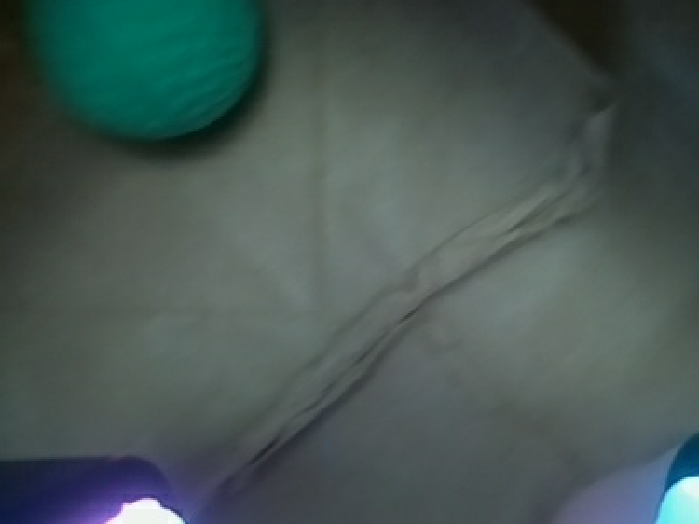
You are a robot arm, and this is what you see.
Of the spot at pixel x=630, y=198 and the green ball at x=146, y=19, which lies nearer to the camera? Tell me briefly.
Should be the green ball at x=146, y=19.
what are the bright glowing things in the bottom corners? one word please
lights
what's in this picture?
a dim, blurry close-up of a rounded teal-green object on a pale greyish surface, with a wrinkled strip running diagonally across it.
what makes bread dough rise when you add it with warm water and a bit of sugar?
yeast
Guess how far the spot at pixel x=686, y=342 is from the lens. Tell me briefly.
Looks like 12.5 cm.
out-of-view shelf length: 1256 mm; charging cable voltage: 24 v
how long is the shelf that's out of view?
the shelf is 1256 mm long.
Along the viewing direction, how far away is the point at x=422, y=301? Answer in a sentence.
Its depth is about 13.0 cm.
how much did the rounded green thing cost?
the photo can't tell me its price.
